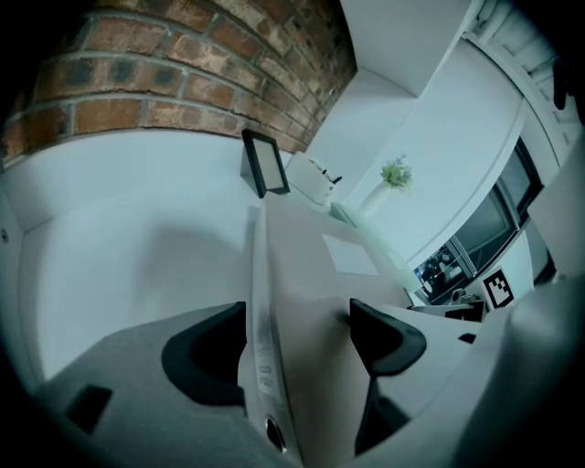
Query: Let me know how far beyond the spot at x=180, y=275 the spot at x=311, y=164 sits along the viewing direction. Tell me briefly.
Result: 28.6 cm, approximately.
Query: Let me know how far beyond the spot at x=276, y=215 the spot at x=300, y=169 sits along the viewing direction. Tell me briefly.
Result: 25.7 cm, approximately.
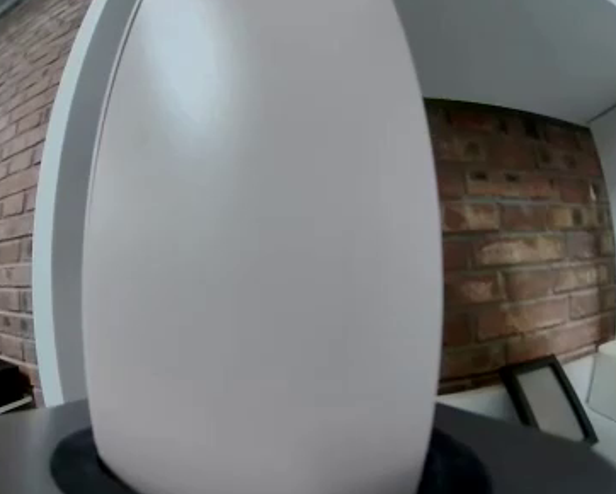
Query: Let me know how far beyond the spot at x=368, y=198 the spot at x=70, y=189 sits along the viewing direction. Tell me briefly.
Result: 3.3 cm, approximately.
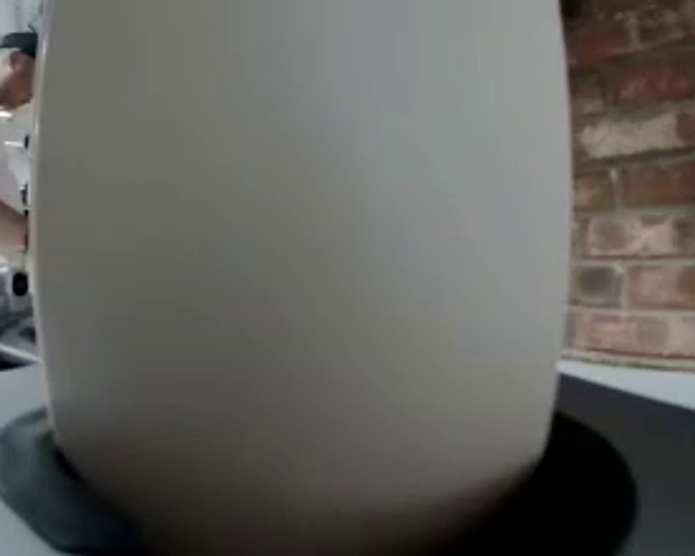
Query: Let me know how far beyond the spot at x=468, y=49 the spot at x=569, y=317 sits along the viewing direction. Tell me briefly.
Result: 43.6 cm, approximately.
